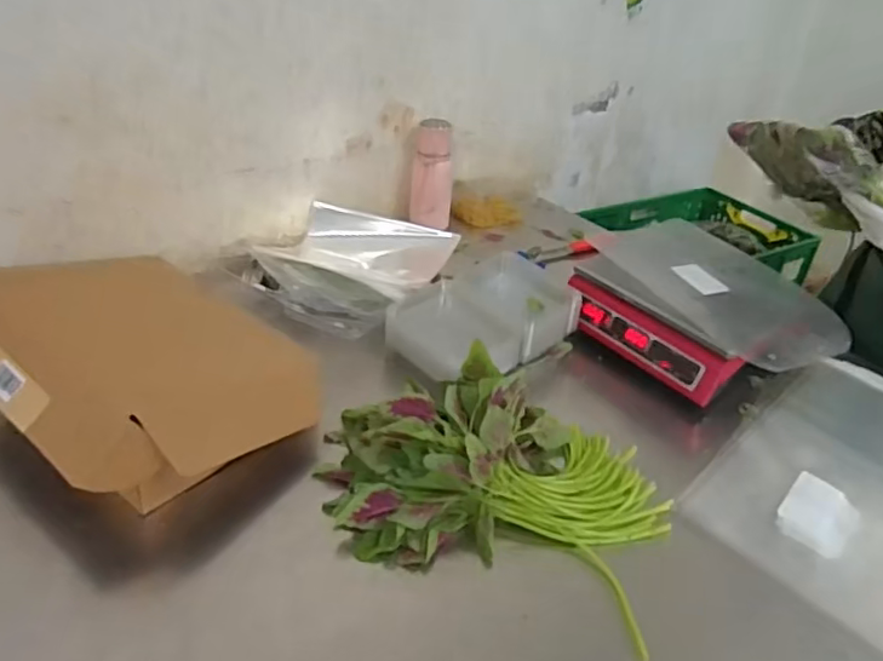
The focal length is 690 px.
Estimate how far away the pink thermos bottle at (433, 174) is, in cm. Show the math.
Edges: (435, 118), (428, 227)
True size ≈ 21.7 cm
Apparent size = √((435 − 428)² + (227 − 118)²) = 109 px
Depth = focal length × true size / apparent size = 690 × 21.7 / 109 = 137.4 cm
